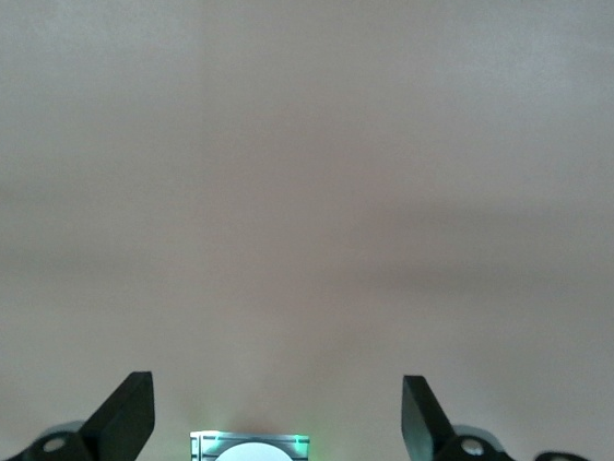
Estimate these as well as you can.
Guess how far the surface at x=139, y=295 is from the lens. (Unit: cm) roughly 61.4 cm
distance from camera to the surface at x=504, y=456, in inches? roughly 4.1 in
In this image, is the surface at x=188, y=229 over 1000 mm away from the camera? no
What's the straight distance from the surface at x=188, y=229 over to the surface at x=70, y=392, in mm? roughly 338 mm
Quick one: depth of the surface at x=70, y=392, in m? roughly 0.661 m
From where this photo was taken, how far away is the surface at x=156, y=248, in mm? roughly 592 mm
